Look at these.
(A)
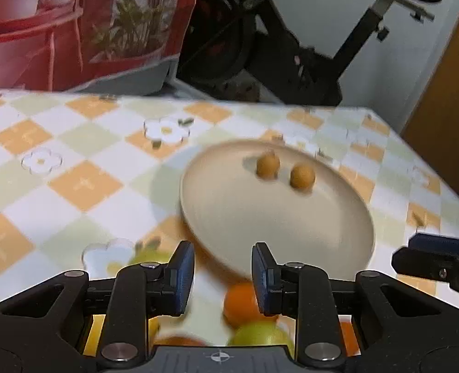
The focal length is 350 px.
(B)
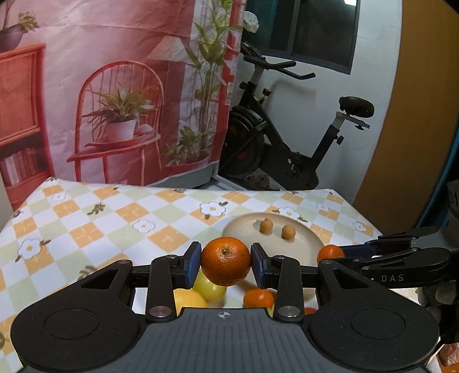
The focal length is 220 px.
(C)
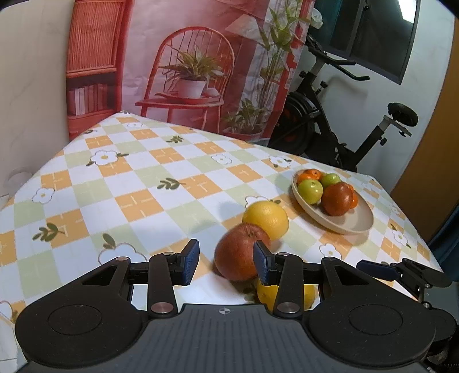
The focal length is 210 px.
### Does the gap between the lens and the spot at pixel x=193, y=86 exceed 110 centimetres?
no

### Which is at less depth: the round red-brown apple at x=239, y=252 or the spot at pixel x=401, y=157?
the round red-brown apple at x=239, y=252

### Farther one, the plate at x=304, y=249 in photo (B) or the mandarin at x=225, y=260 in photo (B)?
the plate

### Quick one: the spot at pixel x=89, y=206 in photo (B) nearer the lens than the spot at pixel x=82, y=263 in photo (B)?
no

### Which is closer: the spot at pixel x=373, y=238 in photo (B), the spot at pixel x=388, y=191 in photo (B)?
the spot at pixel x=373, y=238 in photo (B)

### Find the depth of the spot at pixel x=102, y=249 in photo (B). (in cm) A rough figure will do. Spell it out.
thirty-one centimetres

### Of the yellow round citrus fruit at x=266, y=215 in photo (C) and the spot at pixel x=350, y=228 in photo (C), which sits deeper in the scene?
the spot at pixel x=350, y=228 in photo (C)

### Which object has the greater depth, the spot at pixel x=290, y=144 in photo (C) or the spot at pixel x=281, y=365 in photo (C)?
the spot at pixel x=290, y=144 in photo (C)

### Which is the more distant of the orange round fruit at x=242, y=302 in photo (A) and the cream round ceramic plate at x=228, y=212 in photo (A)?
the cream round ceramic plate

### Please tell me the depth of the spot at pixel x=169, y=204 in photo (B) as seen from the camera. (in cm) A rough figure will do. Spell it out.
forty-six centimetres

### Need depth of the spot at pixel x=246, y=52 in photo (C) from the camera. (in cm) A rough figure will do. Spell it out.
eighty-eight centimetres

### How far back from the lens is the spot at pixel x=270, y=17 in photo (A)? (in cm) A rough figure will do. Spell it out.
one hundred fifteen centimetres

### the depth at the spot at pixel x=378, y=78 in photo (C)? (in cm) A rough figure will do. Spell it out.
one hundred three centimetres

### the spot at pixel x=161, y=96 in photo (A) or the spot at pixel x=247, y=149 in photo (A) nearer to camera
the spot at pixel x=247, y=149 in photo (A)

